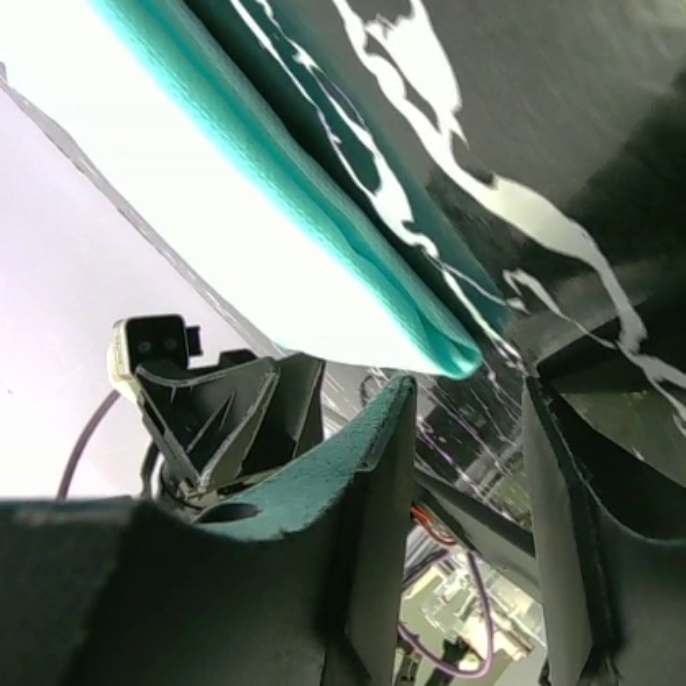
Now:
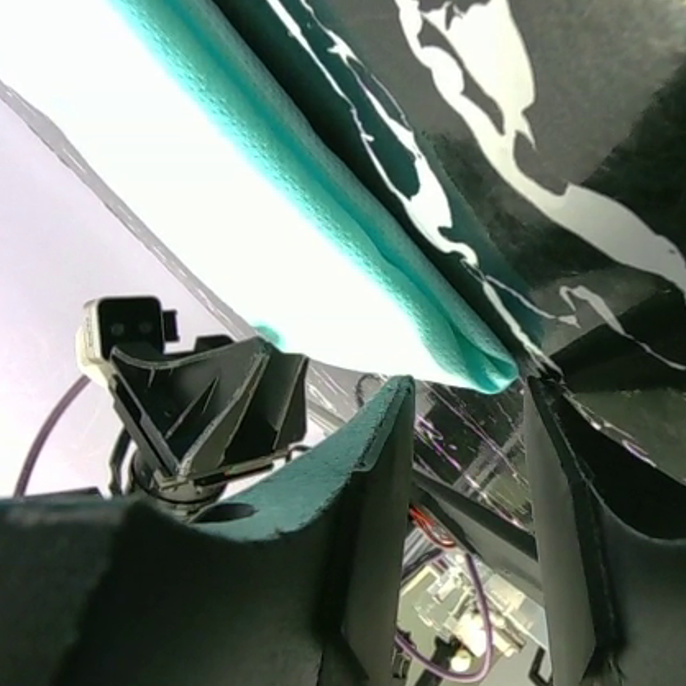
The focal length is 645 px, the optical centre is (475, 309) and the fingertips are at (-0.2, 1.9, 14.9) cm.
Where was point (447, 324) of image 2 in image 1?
[415, 312]
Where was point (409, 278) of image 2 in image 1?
[378, 269]
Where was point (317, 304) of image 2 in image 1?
[304, 298]
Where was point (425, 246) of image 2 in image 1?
[393, 240]
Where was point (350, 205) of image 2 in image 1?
[324, 203]
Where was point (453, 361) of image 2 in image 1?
[424, 349]
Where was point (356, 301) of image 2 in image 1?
[335, 292]
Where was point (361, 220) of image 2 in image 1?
[334, 216]
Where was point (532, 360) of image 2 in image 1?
[493, 345]
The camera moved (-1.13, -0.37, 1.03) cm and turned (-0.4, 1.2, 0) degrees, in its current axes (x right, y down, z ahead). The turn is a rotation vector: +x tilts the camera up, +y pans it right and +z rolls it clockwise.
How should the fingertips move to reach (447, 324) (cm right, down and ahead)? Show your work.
In image 1: (415, 312)
Lens distortion: small
Corrected for the turn = (415, 312) rotated by (0.4, -1.2, 0) degrees = (401, 307)
Disparity in x = 401 - 447 = -46 px
Pixels from centre = 401 - 475 = -74 px
Depth = (focal length × move right - pixels from centre × move ahead) / disparity = (645 × (-1.13) - (-74) × 1.03) / (-46) = (-728.85 - (-76.22)) / (-46) = -652.63 / (-46) = 14.2 cm
Right of the camera = (x - centre x) × depth / focal length = (447 - 475) × 14.2 / 645 = -0.6 cm
Down from the camera = (y - centre y) × depth / focal length = (324 - 309) × 14.2 / 645 = 0.3 cm
From the fingertips = (right, down, depth) - fingertips = (-0.6, 0.3, 14.2) - (-0.2, 1.9, 14.9) = (-0.4, -1.6, -0.7) cm
Is that point where the fingertips would close? maybe
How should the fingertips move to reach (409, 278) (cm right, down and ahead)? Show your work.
In image 1: (378, 269)
Lens distortion: small
Corrected for the turn = (378, 269) rotated by (0.4, -1.2, 0) degrees = (364, 264)
Disparity in x = 364 - 409 = -45 px
Pixels from centre = 364 - 475 = -111 px
Depth = (focal length × move right - pixels from centre × move ahead) / disparity = (645 × (-1.13) - (-111) × 1.03) / (-45) = (-728.85 - (-114.33)) / (-45) = -614.52 / (-45) = 13.7 cm
Right of the camera = (x - centre x) × depth / focal length = (409 - 475) × 13.7 / 645 = -1.4 cm
Down from the camera = (y - centre y) × depth / focal length = (278 - 309) × 13.7 / 645 = -0.7 cm
From the fingertips = (right, down, depth) - fingertips = (-1.4, -0.7, 13.7) - (-0.2, 1.9, 14.9) = (-1.2, -2.6, -1.2) cm
Is that point where the fingertips would close? no
